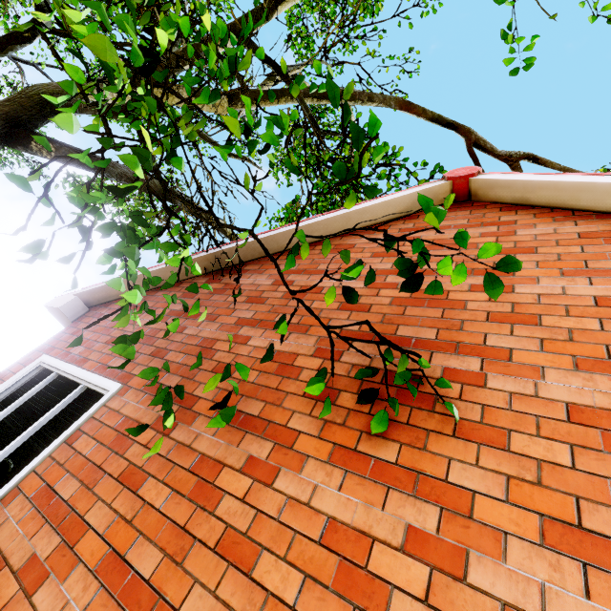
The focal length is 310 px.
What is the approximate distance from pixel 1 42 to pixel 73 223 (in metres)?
3.59

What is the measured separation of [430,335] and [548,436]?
0.94 metres

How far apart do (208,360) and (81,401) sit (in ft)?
5.22

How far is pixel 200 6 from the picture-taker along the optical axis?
2395 millimetres

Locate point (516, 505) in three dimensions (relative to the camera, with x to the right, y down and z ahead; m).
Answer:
(0.95, 0.90, 1.38)

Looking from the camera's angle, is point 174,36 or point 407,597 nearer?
point 407,597

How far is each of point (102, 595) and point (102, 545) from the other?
27 cm

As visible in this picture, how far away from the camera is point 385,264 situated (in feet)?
11.1

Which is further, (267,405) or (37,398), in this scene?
(37,398)

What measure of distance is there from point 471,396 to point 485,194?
305 cm

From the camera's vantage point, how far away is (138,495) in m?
1.97

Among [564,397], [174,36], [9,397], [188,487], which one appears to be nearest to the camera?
[564,397]

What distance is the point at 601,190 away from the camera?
113 inches

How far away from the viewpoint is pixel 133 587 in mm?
1562

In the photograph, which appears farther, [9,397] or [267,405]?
[9,397]

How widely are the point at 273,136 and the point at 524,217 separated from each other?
2876 millimetres

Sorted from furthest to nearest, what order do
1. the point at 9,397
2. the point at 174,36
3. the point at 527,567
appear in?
the point at 9,397 → the point at 174,36 → the point at 527,567

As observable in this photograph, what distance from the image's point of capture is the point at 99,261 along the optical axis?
2.62 metres

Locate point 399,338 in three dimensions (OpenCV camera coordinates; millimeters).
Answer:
(744, 260, 2416)

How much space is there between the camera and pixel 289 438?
6.52 ft

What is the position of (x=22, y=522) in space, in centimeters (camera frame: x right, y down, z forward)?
(-192, 147, 207)

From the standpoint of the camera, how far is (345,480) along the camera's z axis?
168 cm

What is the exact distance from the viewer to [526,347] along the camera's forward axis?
6.59 ft
